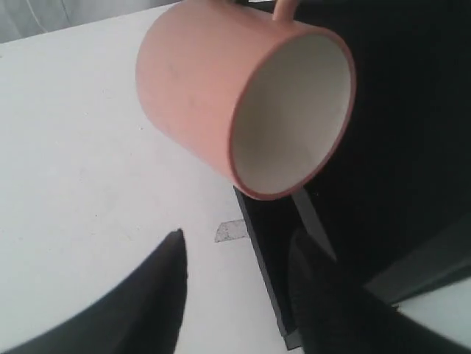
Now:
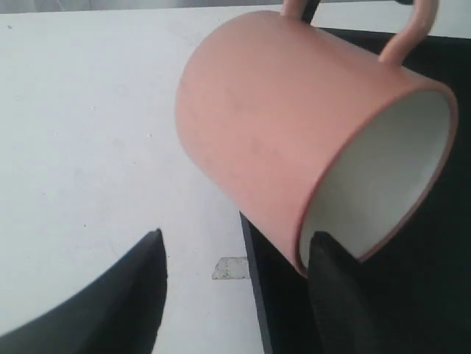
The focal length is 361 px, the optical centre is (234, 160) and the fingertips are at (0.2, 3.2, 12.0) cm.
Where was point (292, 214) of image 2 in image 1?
[223, 144]
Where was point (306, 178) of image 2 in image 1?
[226, 114]
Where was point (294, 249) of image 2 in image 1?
[232, 172]
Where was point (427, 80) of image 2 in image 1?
[313, 27]
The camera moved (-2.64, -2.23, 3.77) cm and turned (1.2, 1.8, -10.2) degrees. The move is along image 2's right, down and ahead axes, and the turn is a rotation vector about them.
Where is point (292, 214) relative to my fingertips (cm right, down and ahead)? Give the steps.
Match in image 1: (223, 144)
Lens distortion: small
With the camera's turn undone = (223, 144) rotated by (-1.2, -1.8, 10.2) degrees = (214, 149)
Shift in x = 214 - 292 = -78 px
Pixels from centre = 214 - 234 = -20 px
Depth = (focal length * move right - pixels from centre * move ahead) / shift = (361 * (-2.64) - (-20) * 3.77) / (-78) = (-953.04 - (-75.4)) / (-78) = -877.64 / (-78) = 11.3 cm
Right of the camera = (x - centre x) * depth / focal length = (292 - 234) * 11.3 / 361 = 1.8 cm
Down from the camera = (y - centre y) * depth / focal length = (214 - 160) * 11.3 / 361 = 1.7 cm
From the fingertips = (right, down, depth) - fingertips = (1.8, 1.7, 11.3) - (0.2, 3.2, 12.0) = (1.6, -1.5, -0.7) cm
Between the fingers? maybe
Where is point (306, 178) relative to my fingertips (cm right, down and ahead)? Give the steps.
Match in image 1: (226, 114)
Lens distortion: small
With the camera's turn undone = (226, 114) rotated by (-1.2, -1.8, 10.2) degrees = (222, 120)
Shift in x = 222 - 306 = -84 px
Pixels from centre = 222 - 234 = -12 px
Depth = (focal length * move right - pixels from centre * move ahead) / shift = (361 * (-2.64) - (-12) * 3.77) / (-84) = (-953.04 - (-45.24)) / (-84) = -907.8 / (-84) = 10.8 cm
Right of the camera = (x - centre x) * depth / focal length = (306 - 234) * 10.8 / 361 = 2.2 cm
Down from the camera = (y - centre y) * depth / focal length = (178 - 160) * 10.8 / 361 = 0.5 cm
From the fingertips = (right, down, depth) - fingertips = (2.2, 0.5, 10.8) - (0.2, 3.2, 12.0) = (2.0, -2.7, -1.2) cm
Between the fingers? no
